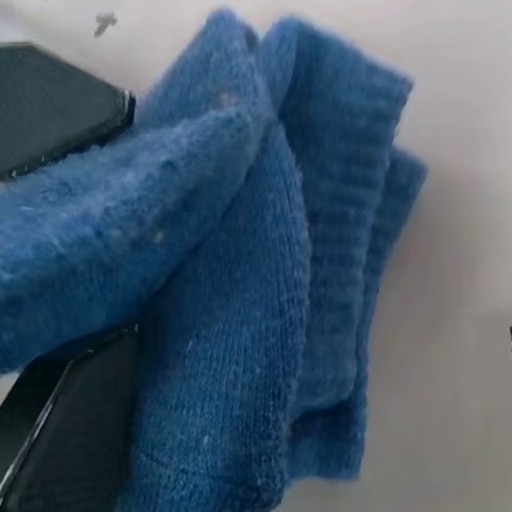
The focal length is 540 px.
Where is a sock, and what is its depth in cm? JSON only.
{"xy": [214, 313], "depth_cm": 9.0}
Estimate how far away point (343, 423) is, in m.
0.106
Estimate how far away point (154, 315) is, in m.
0.094
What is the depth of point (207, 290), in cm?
9.1
